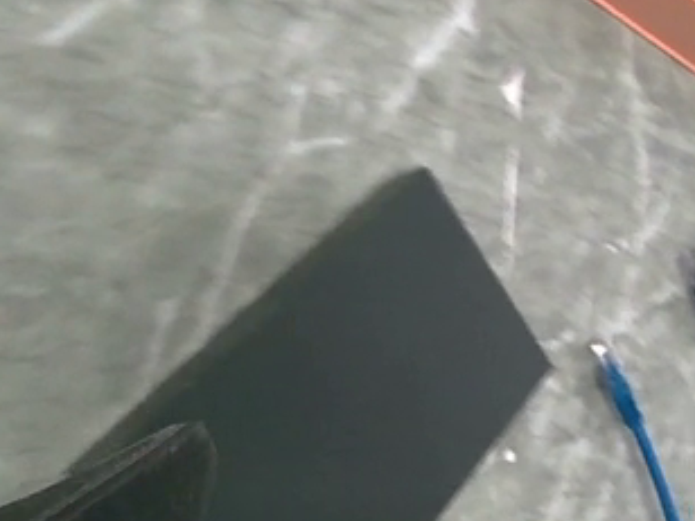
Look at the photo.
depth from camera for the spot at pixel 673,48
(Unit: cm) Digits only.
46.4

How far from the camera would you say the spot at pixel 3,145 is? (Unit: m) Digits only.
0.276

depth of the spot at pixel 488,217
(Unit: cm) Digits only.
37.9

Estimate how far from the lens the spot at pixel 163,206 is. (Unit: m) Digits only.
0.300

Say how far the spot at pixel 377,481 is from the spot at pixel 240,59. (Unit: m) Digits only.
0.154

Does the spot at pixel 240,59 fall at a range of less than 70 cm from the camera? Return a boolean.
true

